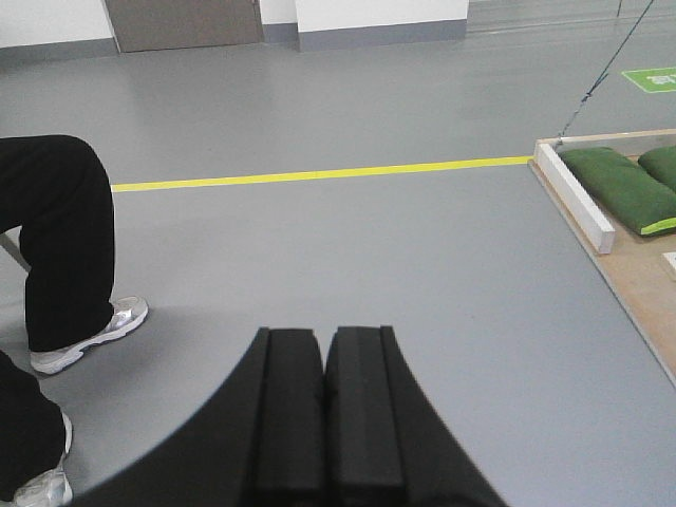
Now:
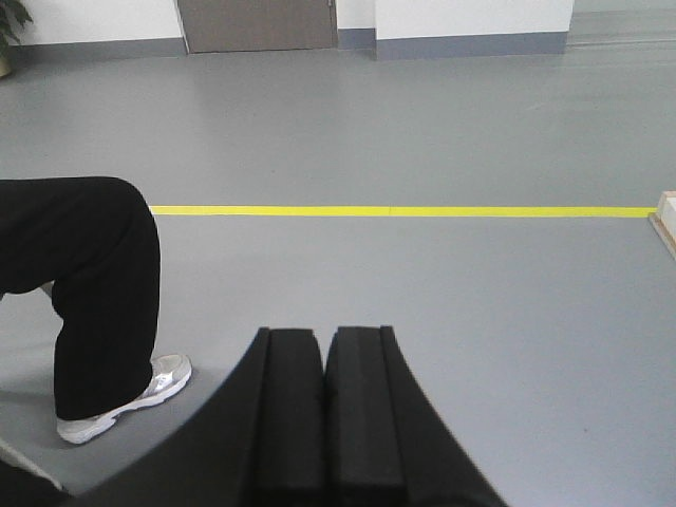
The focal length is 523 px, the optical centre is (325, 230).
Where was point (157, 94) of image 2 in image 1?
[93, 91]
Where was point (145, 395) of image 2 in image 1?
[108, 329]
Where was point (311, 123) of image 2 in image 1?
[242, 107]
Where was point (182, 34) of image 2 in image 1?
[112, 35]
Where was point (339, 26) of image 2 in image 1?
[264, 22]
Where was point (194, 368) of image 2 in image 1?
[150, 308]
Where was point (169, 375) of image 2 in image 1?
[128, 312]
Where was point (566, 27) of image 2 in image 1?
[465, 16]
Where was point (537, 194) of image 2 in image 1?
[439, 153]
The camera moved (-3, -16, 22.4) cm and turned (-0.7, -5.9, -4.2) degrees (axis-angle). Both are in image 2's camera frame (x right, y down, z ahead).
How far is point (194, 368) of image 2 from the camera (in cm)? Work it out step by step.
Match in image 1: (150, 308)
Lens distortion: small
Corrected for the turn = (150, 308) rotated by (0.7, 5.9, 4.2) degrees = (203, 289)
Shift in y = 289 - 368 = -79 px
Pixels from centre = 289 - 230 = 59 px
Depth = (focal length * move down - pixels from centre * move ahead) / shift = (523 * (-16) - 59 * 22.4) / (-79) = (-8368 - 1321.6) / (-79) = -9689.6 / (-79) = 122.7 cm
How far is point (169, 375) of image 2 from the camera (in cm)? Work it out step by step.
Match in image 1: (128, 312)
Lens distortion: small
Corrected for the turn = (128, 312) rotated by (0.7, 5.9, 4.2) degrees = (183, 291)
Shift in y = 291 - 375 = -84 px
Pixels from centre = 291 - 230 = 61 px
Depth = (focal length * move down - pixels from centre * move ahead) / shift = (523 * (-16) - 61 * 22.4) / (-84) = (-8368 - 1366.4) / (-84) = -9734.4 / (-84) = 115.9 cm
